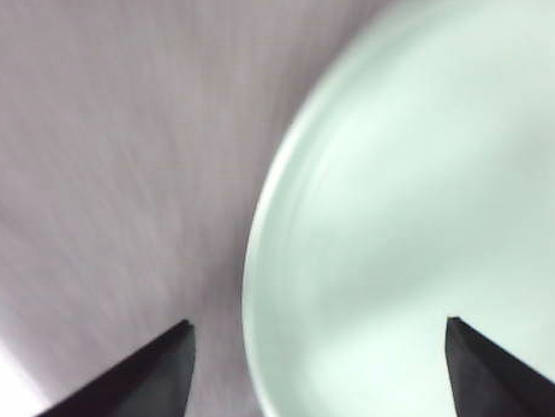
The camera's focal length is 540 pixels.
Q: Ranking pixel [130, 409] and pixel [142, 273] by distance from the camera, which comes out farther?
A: Pixel [142, 273].
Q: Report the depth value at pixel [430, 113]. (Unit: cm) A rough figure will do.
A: Roughly 16 cm.
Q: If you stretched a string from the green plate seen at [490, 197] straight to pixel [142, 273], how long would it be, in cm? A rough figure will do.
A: Roughly 12 cm.
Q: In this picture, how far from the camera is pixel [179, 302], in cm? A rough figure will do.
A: Roughly 18 cm.
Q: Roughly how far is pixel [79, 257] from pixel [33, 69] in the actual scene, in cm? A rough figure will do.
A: Roughly 6 cm.
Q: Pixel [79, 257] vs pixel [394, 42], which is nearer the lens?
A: Pixel [394, 42].
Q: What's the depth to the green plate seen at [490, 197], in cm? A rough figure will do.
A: Roughly 18 cm.
